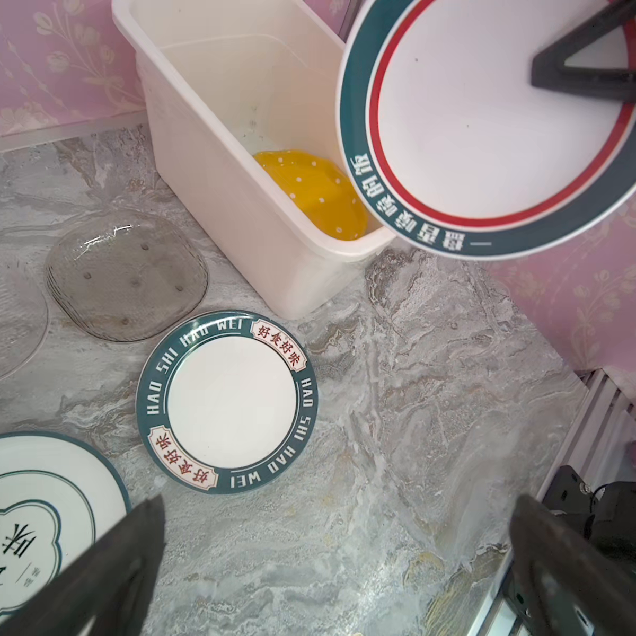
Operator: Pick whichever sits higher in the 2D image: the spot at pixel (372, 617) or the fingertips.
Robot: the fingertips
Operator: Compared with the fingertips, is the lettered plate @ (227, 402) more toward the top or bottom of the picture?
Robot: top
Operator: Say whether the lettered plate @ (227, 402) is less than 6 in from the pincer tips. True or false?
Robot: false
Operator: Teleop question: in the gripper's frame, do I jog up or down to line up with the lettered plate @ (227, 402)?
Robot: down
